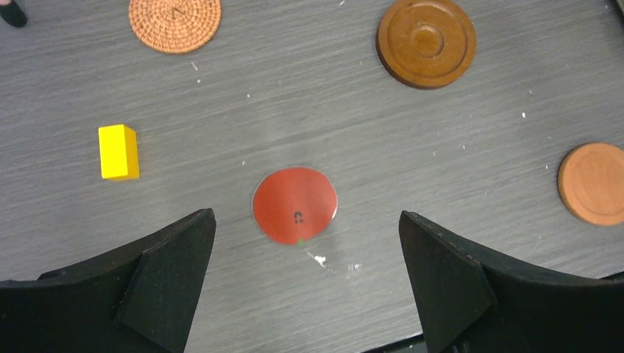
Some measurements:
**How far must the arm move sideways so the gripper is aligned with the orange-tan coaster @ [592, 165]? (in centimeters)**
Right by 31.1 cm

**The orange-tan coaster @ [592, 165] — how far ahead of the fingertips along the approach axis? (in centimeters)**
14.8 cm

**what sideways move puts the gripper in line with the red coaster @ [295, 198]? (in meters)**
Left by 0.013 m

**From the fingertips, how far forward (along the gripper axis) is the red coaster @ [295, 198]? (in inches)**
4.5 in

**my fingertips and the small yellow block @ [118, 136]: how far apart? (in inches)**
9.8 in

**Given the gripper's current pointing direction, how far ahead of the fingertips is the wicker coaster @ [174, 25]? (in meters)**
0.265 m

